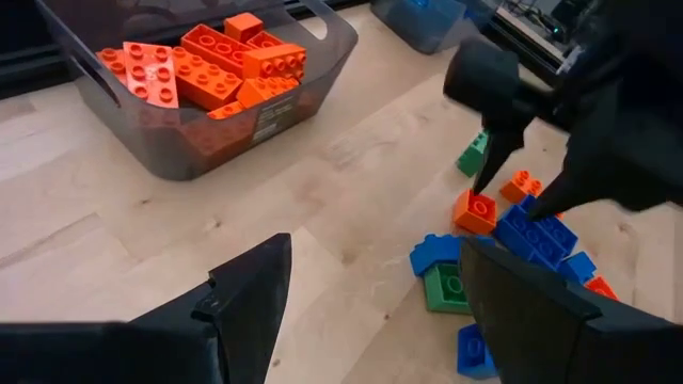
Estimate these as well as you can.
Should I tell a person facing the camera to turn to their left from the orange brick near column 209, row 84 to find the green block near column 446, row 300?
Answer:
yes
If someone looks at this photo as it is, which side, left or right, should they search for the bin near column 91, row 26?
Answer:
left
